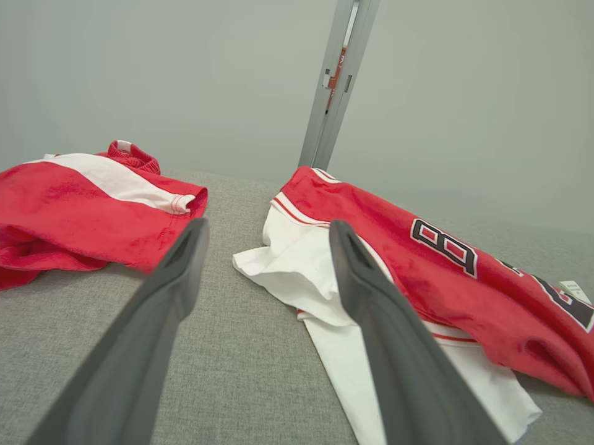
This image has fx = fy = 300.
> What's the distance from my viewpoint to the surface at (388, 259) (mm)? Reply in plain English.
Roughly 278 millimetres from the viewpoint.
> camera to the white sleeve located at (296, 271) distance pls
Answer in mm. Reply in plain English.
Roughly 228 millimetres from the viewpoint.
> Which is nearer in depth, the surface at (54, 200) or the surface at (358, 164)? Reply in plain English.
The nearer one is the surface at (54, 200).
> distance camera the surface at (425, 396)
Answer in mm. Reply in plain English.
58 millimetres, roughly.
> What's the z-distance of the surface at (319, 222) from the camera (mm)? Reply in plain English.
That's 322 millimetres.
